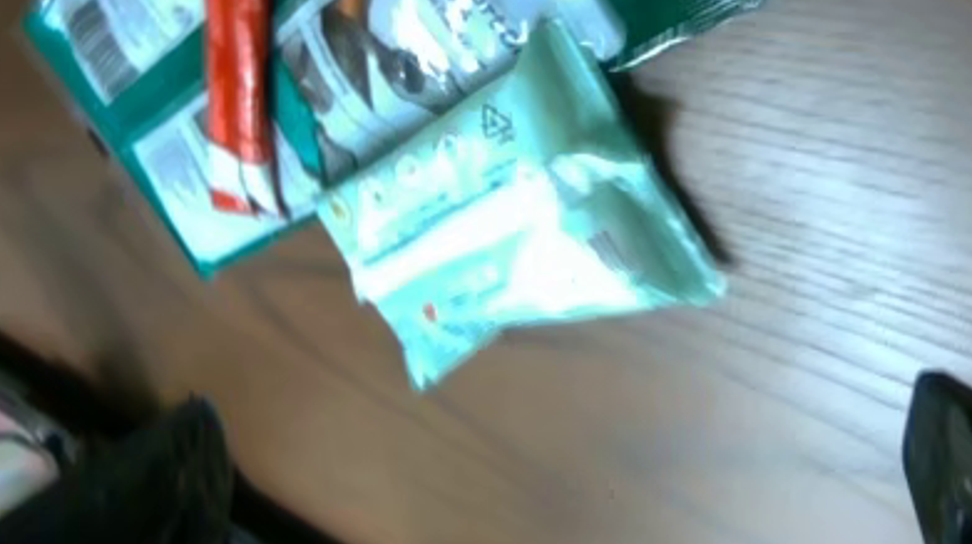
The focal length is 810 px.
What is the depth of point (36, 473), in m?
0.551
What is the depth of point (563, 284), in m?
0.222
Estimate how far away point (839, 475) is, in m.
0.233
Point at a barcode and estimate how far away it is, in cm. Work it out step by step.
Position in the image: (95, 45)
Opposite edges: (78, 8), (121, 90)
Span in the image = sqrt((121 - 78)^2 + (90 - 8)^2) = 93 px
Real span ≈ 3.8 cm
Distance = focal length * real span / span in the image = 810 * 3.8 / 93 = 33.1 cm
